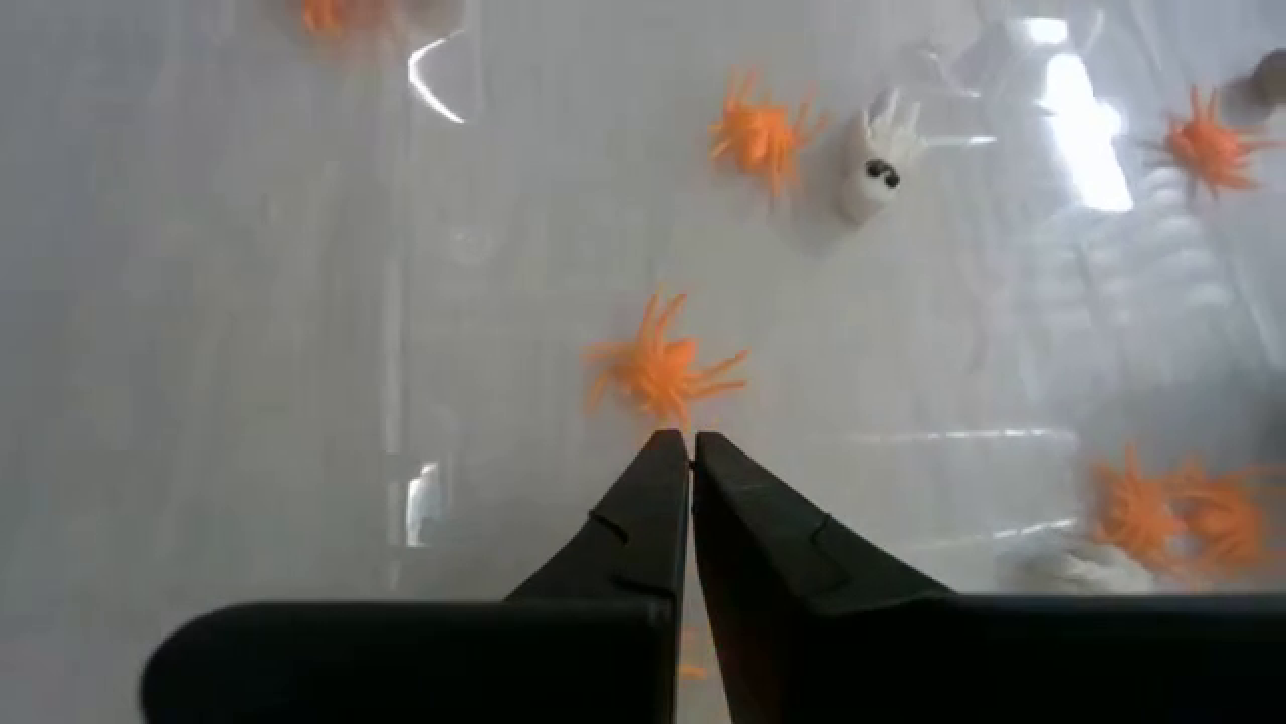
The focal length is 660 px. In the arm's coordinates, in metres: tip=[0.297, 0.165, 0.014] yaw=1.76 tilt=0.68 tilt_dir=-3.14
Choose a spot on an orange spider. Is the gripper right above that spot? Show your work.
Orange spider: pixel (670, 409)
Spot straight below the gripper: (674, 485)
Error right in the image ~ 0.000 m
Error up in the image ~ 0.015 m
Image right, in the arm's axes = (cos(yaw), sin(yaw)) = (cos(1.76), sin(1.76)) = (-0.188, 0.982)
Image up, in the arm's axes = (-sin(yaw), cos(yaw)) = (-0.982, -0.188)
Move = error right * image right + error up * image up = 0.000 * (-0.188, 0.982) + 0.015 * (-0.982, -0.188) = (-0.015, -0.003) m
Target = tip + move = (0.297, 0.165) + (-0.015, -0.003) = (0.282, 0.162) m
Distance to move = sqrt((-0.015)**2 + (-0.003)**2) = 0.015 m
Lined up (within 0.02 m)? 0.015 < 0.02, so yes
